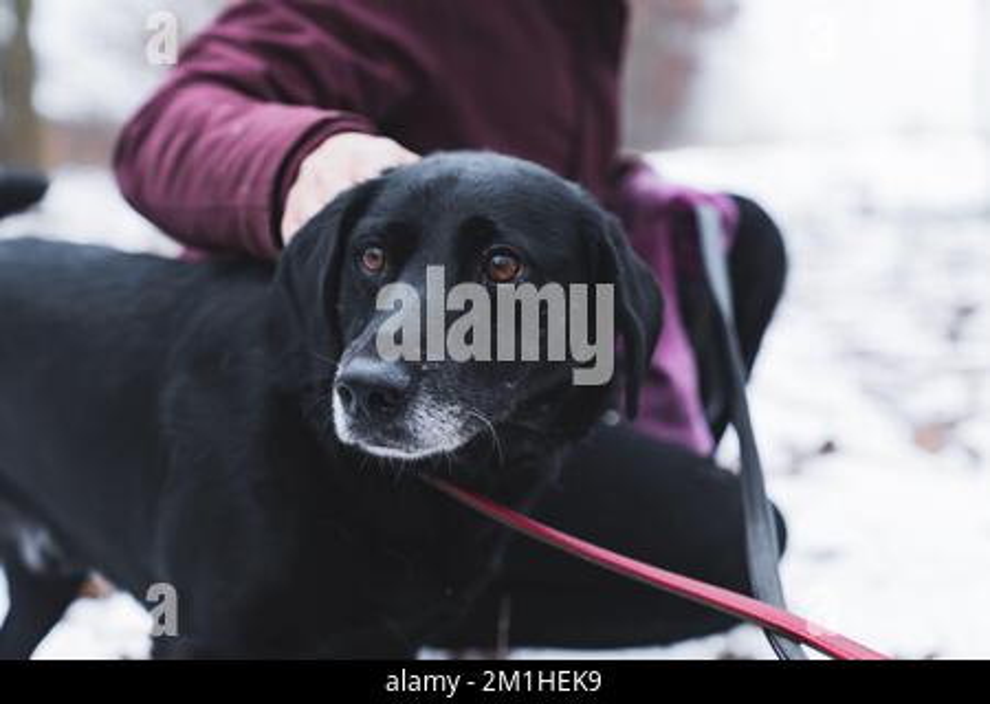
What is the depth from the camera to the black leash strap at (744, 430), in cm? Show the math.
Opposite edges: (695, 204), (787, 659)
Physical span across the view ≈ 24.9 cm
Span in the image = √((787 − 695)² + (659 − 204)²) = 464 px
Focal length ≈ 2870 px
Depth = focal length × physical span ÷ span in the image = 2870 × 24.9 ÷ 464 = 154.0 cm
